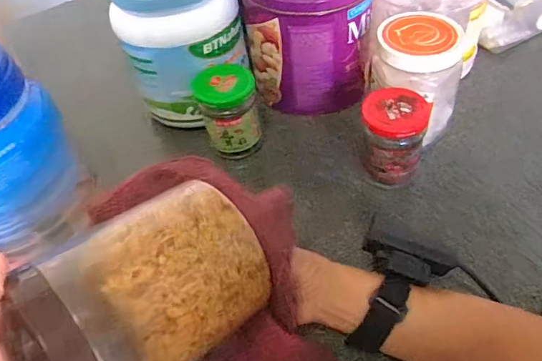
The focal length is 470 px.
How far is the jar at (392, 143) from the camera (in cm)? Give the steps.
Endpoints: (395, 87), (395, 186)
True size: about 10.2 cm
Apparent size = 186 - 87 = 99 px
Depth = focal length * true size / apparent size = 470 * 10.2 / 99 = 48.4 cm
